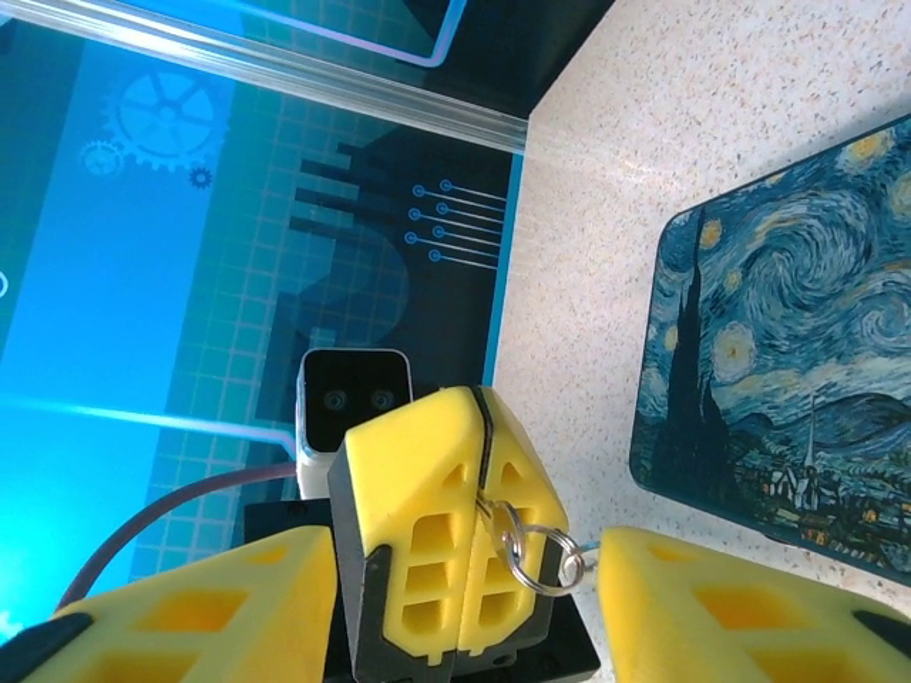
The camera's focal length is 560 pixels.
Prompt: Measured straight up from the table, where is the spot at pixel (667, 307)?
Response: It's 75 mm up.

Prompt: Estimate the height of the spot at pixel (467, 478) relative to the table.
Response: Its height is 187 mm.

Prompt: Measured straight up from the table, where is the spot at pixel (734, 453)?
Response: It's 74 mm up.

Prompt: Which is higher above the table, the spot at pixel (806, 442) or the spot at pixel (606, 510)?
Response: The spot at pixel (806, 442) is higher.

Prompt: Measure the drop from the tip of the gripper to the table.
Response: I'd estimate 193 mm.

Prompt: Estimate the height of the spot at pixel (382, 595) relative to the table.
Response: Its height is 200 mm.

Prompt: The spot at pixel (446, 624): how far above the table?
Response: It's 183 mm up.

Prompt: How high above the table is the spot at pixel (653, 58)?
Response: It's 0 mm up.

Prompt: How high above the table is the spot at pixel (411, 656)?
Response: It's 190 mm up.

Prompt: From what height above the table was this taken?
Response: The camera is at 222 mm.

